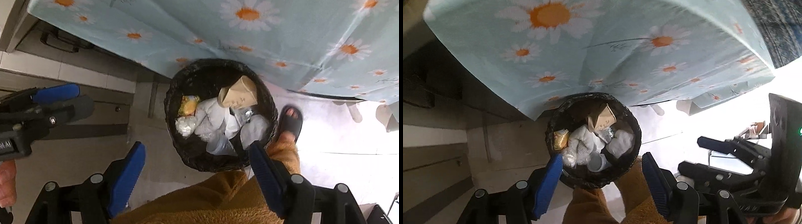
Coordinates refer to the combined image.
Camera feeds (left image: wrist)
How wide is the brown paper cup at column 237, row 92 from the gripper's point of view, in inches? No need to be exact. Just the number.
4
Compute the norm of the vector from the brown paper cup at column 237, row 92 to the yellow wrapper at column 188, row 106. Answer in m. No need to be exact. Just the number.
0.13
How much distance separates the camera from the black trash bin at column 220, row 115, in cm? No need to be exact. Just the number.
42
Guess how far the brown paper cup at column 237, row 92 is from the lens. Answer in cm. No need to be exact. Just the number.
37
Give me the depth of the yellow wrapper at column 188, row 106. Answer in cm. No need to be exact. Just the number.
44
